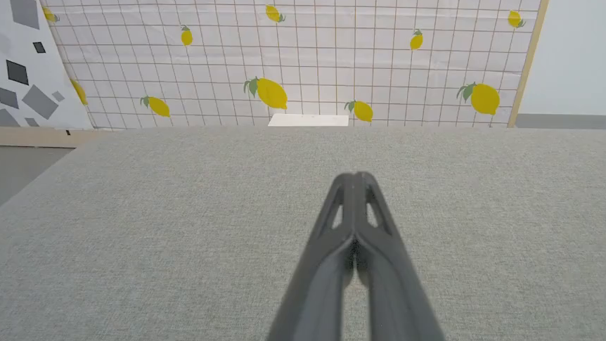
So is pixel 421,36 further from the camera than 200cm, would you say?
No
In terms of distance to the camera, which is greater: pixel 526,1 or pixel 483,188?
pixel 526,1
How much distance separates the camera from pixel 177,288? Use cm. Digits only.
25.5
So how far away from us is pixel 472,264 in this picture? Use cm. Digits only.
24.0
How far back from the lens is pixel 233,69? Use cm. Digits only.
93.2
